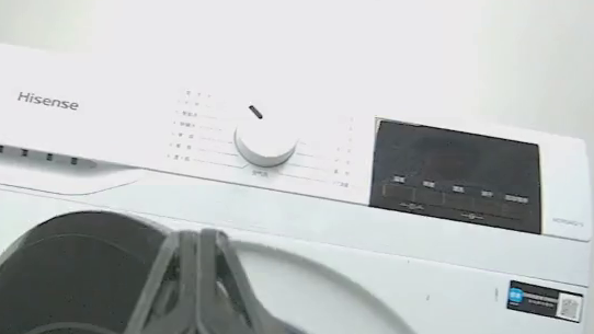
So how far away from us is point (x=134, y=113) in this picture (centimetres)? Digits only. 47.2
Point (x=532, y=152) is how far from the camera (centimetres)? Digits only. 52.1
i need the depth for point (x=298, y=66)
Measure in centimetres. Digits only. 104.0
